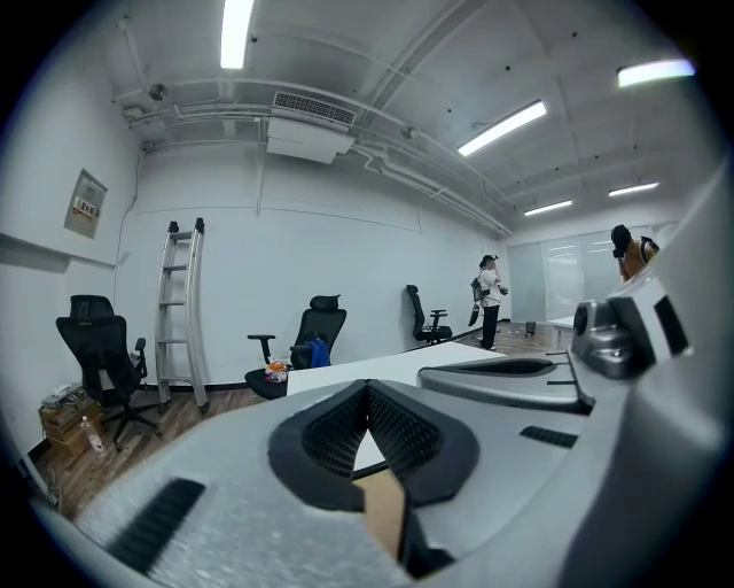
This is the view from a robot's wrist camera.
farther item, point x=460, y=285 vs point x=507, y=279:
point x=507, y=279
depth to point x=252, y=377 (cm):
106
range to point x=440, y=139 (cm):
218
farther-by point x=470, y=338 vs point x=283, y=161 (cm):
131
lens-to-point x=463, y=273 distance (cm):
348
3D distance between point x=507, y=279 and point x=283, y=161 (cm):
619
